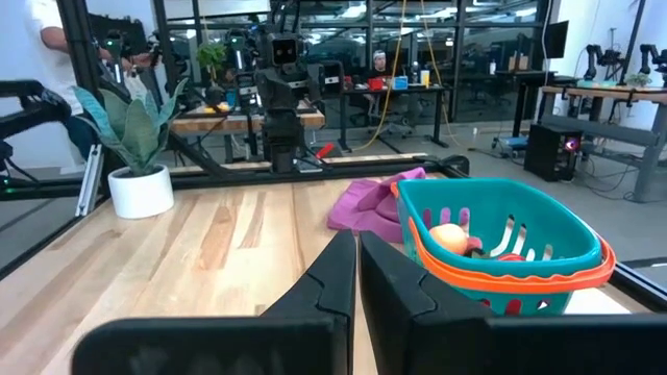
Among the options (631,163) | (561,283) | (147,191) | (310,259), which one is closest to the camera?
(561,283)

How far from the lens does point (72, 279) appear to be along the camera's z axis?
419 mm

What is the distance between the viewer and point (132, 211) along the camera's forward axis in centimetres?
59.4

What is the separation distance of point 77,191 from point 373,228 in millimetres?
624

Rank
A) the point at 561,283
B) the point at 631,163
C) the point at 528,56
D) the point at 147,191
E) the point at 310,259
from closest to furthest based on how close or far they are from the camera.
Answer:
1. the point at 561,283
2. the point at 310,259
3. the point at 147,191
4. the point at 631,163
5. the point at 528,56

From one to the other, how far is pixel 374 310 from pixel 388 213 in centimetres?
46.4

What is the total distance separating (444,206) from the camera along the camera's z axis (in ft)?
1.58

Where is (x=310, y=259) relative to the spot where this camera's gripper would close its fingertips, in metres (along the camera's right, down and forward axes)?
(-0.040, 0.080, 0.349)

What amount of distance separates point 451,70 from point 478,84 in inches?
23.56

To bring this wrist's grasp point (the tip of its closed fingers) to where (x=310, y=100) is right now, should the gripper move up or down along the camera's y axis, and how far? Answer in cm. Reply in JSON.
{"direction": "up", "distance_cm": 16.6}

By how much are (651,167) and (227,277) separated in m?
3.57

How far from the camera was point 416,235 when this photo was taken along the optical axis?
0.32m

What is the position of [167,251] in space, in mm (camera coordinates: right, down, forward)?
(-234, 93, 484)

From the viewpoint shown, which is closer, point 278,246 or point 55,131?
point 278,246

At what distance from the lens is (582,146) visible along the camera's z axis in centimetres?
341.7

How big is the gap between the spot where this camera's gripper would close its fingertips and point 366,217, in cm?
44.0

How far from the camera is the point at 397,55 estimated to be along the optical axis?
3908 mm

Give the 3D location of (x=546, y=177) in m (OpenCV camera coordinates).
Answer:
(2.115, -0.085, 3.329)

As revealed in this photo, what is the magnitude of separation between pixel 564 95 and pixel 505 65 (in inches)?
41.74

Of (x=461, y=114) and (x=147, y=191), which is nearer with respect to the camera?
(x=147, y=191)

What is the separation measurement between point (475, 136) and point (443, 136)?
44.6cm

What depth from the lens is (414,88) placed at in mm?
3854

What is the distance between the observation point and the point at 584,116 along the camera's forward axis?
3633mm

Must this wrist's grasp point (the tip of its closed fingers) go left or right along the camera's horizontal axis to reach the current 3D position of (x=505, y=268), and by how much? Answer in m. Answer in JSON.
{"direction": "right", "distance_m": 0.130}

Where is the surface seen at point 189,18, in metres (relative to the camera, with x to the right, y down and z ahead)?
(-1.315, -1.550, 3.118)

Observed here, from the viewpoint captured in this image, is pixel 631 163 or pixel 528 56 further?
pixel 528 56

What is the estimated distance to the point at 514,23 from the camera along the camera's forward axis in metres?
4.23
